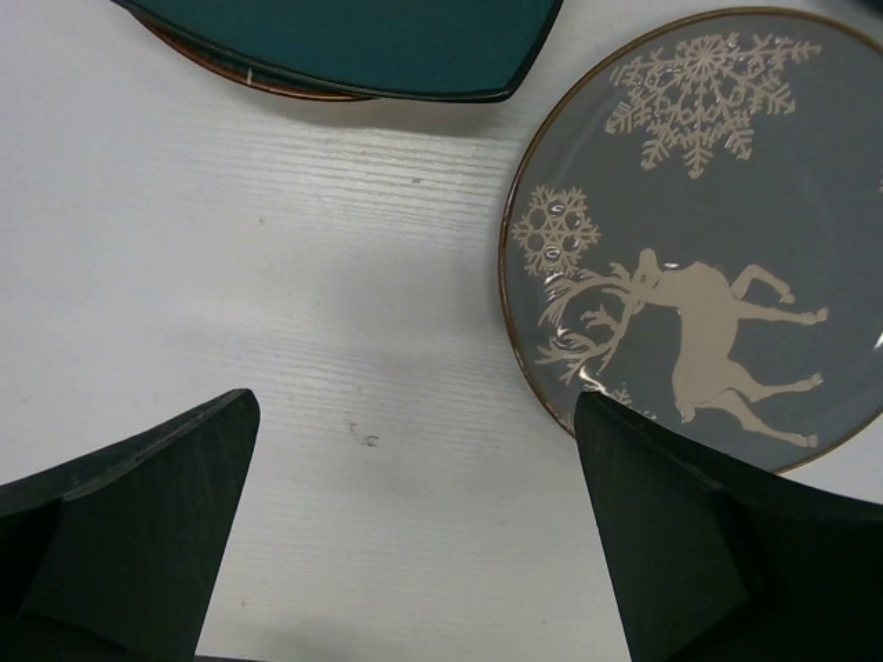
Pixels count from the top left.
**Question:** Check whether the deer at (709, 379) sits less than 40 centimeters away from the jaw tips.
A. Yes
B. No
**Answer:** A

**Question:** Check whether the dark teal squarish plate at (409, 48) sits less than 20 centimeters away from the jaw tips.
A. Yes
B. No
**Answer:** A

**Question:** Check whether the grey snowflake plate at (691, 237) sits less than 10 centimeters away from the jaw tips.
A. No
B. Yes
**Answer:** A

